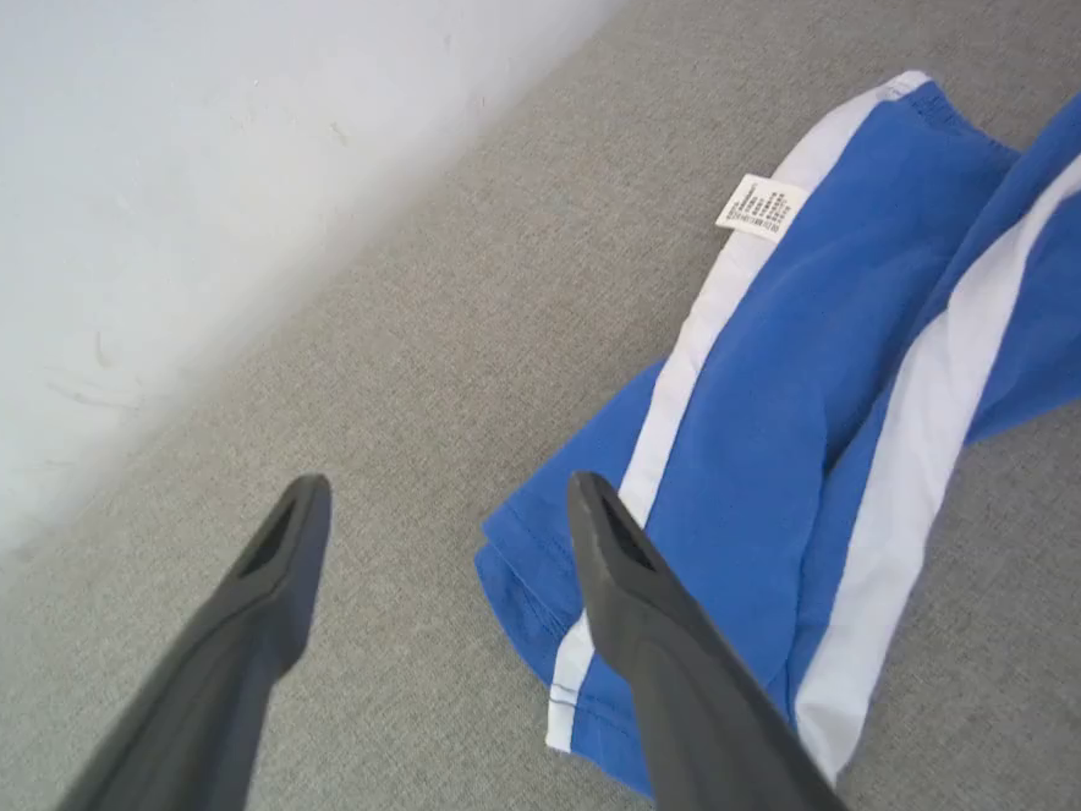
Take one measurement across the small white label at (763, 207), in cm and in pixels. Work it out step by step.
Physical span ≈ 2.7 cm
Edges: (730, 198), (793, 216)
Span in the image = √((793 − 730)² + (216 − 198)²) = 66 px
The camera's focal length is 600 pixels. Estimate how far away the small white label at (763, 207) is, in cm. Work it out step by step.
Distance = focal length × physical span / span in the image = 600 × 2.7 / 66 = 24.5 cm
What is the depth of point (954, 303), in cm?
17.2
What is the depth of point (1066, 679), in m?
0.182
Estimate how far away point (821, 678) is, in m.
0.182
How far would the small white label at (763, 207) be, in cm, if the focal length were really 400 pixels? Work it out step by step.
Distance = focal length × physical span / span in the image = 400 × 2.7 / 66 = 16.4 cm
